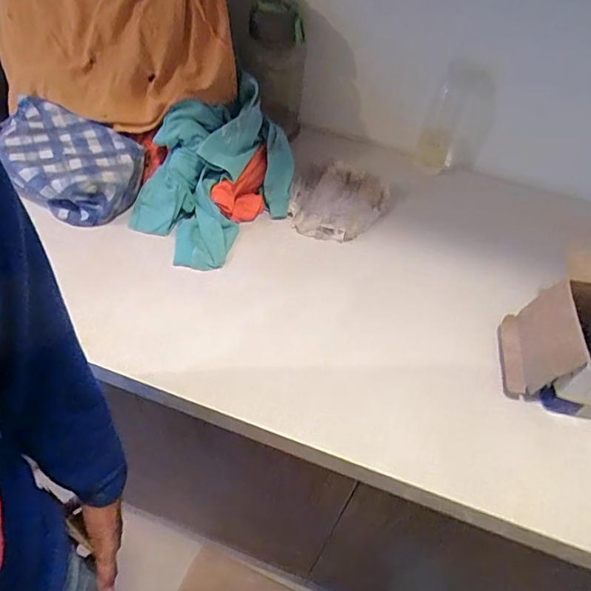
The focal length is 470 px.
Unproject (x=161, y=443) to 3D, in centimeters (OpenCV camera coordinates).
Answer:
(-21.6, 23.7, 75.9)

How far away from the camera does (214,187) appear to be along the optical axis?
2.268ft

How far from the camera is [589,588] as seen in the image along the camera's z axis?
0.573m

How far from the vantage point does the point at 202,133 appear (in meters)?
0.694

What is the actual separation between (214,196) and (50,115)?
12.03 inches

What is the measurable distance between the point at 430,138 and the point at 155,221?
0.493 metres

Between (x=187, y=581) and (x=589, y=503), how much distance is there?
40.93 inches

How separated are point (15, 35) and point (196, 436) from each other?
68.8 cm

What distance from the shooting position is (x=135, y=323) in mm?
608

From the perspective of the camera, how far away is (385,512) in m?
0.653

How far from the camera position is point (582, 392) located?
0.533 metres

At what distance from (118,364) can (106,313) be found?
86 mm

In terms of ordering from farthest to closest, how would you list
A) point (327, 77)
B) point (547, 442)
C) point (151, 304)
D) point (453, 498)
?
point (327, 77)
point (151, 304)
point (547, 442)
point (453, 498)

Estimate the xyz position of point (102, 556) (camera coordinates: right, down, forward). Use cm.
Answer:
(-23.6, 31.9, 57.8)

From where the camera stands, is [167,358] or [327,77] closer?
[167,358]

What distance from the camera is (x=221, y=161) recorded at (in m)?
0.673

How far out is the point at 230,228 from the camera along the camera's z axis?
70.7cm

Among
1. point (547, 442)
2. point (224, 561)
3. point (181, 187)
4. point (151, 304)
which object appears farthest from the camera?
point (224, 561)

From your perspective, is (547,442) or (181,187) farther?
(181,187)

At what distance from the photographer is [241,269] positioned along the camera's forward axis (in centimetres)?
68.2

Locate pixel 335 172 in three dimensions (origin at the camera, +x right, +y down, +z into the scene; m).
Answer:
(0.068, -0.212, 0.814)

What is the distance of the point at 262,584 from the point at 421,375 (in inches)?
36.53

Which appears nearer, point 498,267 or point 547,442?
point 547,442
